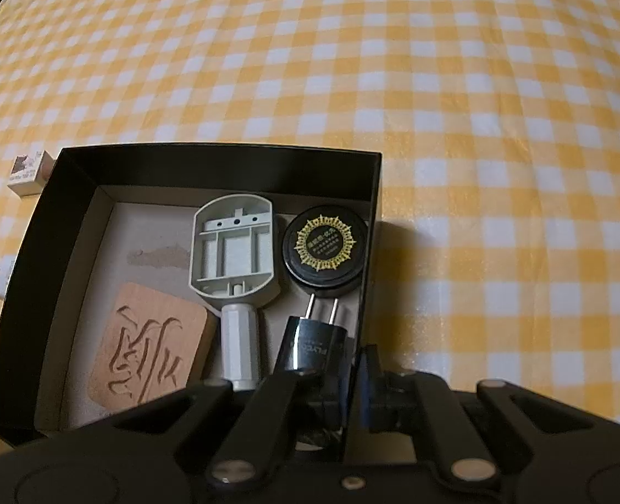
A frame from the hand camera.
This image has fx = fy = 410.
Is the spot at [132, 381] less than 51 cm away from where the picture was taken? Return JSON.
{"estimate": true}
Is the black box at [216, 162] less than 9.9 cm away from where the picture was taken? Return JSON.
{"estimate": false}
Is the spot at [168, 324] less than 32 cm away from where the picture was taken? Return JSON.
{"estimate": true}
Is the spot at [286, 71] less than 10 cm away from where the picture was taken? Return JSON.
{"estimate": false}
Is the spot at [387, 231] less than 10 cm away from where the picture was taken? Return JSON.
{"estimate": false}
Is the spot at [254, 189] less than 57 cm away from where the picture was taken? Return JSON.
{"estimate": true}
